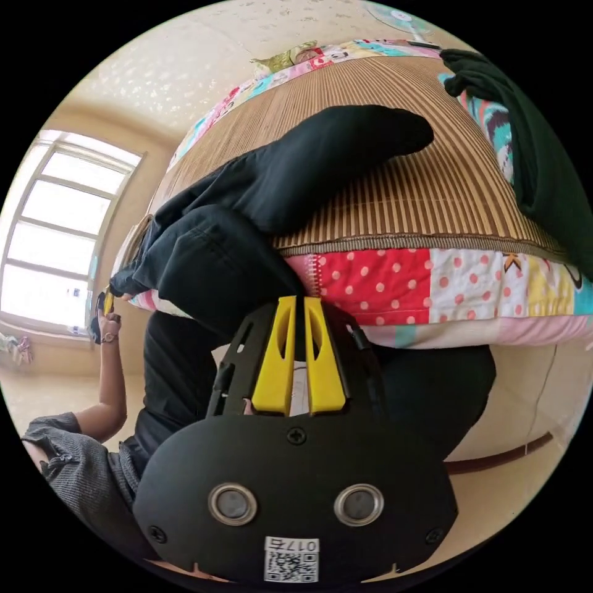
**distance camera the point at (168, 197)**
~71.0 centimeters.

